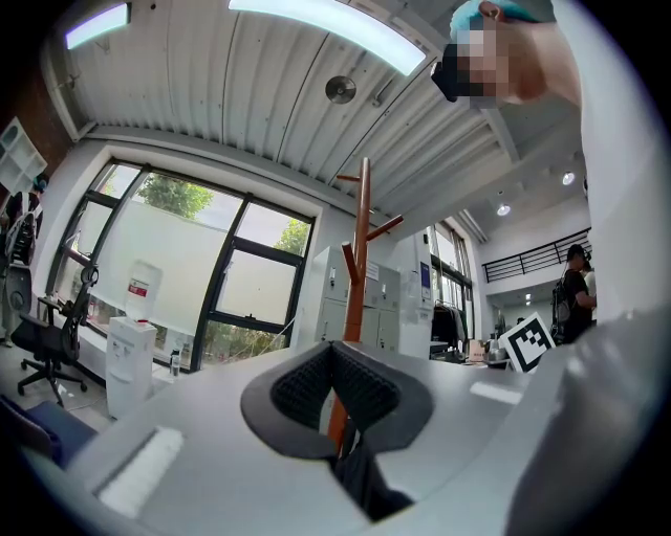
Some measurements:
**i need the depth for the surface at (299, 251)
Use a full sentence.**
The distance between the camera and the surface at (299, 251) comes out to 203 cm.

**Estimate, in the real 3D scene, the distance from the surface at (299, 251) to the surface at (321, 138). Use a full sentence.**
Taking depth into account, the surface at (299, 251) and the surface at (321, 138) are 137 cm apart.

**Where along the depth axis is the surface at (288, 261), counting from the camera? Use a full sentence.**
The distance from the camera to the surface at (288, 261) is 188 cm.

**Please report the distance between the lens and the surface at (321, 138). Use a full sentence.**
The distance between the lens and the surface at (321, 138) is 142 cm.

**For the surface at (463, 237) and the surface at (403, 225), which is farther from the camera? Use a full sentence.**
In terms of distance to the camera, between the surface at (463, 237) and the surface at (403, 225) the larger belongs to the surface at (463, 237).

